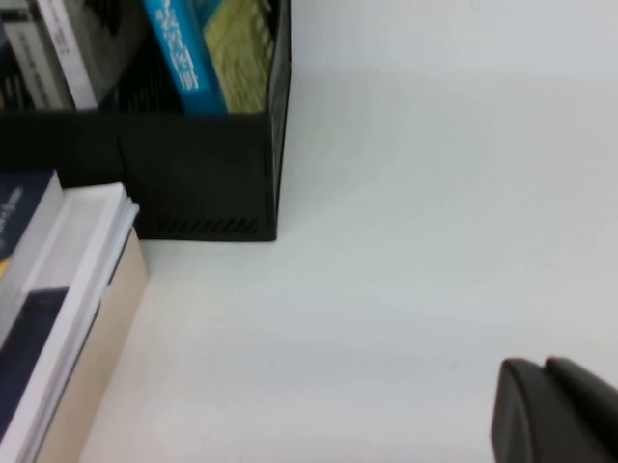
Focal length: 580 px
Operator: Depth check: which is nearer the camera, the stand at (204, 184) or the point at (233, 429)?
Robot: The point at (233, 429)
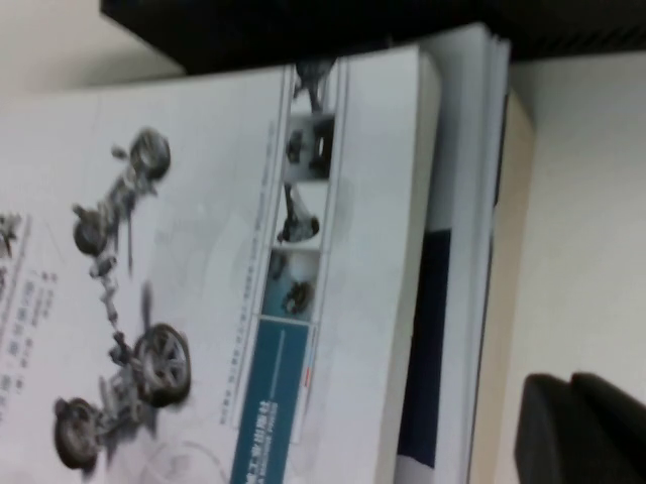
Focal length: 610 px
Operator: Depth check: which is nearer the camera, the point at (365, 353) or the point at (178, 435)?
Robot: The point at (365, 353)
